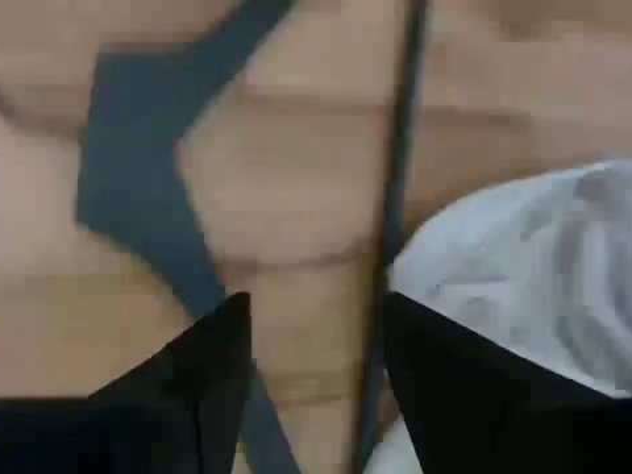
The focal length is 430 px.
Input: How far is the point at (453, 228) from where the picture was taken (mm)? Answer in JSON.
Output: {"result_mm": 227}
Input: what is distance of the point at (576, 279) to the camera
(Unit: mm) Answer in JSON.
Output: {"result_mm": 248}
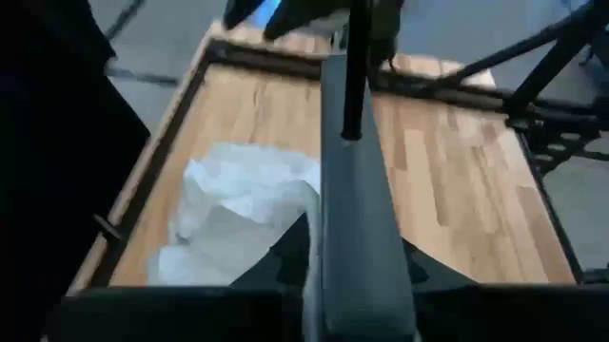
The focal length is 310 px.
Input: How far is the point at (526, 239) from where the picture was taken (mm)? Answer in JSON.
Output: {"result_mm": 539}
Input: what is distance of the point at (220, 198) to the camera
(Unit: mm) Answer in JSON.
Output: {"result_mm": 475}
